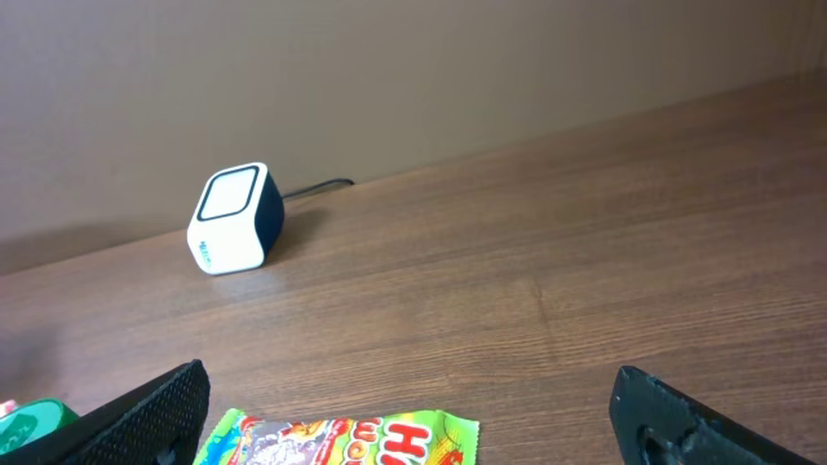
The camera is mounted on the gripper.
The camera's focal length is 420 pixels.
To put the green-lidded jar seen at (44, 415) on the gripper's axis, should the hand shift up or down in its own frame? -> down
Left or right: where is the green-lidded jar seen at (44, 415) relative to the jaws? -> left
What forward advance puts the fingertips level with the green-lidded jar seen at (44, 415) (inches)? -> roughly 4.0 in
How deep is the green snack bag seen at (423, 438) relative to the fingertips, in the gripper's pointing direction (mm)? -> roughly 94 mm
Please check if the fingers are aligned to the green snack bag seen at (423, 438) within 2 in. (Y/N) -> N
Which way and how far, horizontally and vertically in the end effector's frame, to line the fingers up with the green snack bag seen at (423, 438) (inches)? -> right: 0.3 in, down: 5.2 in
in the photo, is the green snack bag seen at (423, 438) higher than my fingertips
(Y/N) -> N
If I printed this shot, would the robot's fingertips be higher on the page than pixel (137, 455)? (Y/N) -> Y
